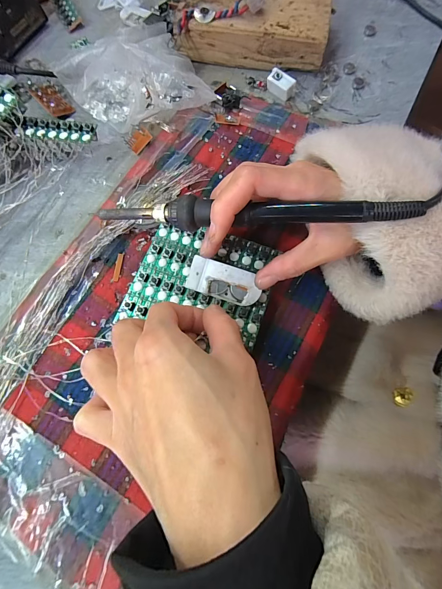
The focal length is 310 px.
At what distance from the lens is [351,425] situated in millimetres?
273

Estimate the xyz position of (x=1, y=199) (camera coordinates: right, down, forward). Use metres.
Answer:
(-0.173, -0.080, 0.245)

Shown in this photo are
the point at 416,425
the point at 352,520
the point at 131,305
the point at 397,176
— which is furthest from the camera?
the point at 416,425

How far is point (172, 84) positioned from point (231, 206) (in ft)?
0.503

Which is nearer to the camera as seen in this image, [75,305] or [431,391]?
[75,305]

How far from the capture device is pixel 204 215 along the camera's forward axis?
18.9cm

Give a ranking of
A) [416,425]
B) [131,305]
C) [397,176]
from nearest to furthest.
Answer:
1. [397,176]
2. [131,305]
3. [416,425]

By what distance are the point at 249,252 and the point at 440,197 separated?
0.123 metres

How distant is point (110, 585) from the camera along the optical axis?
20.8cm

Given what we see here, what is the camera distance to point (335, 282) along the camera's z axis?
0.208 m

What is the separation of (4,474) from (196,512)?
0.165 metres

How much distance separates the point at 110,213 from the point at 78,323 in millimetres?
84

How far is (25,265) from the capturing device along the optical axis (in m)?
0.250

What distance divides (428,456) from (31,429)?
0.276 metres

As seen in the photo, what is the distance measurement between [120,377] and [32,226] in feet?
0.573

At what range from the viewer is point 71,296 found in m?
0.240

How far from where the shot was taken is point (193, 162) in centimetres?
25.6

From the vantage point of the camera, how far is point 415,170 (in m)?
0.168

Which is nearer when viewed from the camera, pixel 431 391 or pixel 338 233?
pixel 338 233

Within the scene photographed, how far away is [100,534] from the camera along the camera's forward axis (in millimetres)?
211

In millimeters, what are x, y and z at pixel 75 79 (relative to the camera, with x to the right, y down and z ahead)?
(-140, -210, 274)

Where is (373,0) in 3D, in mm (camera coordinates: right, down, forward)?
(178, -345, 299)
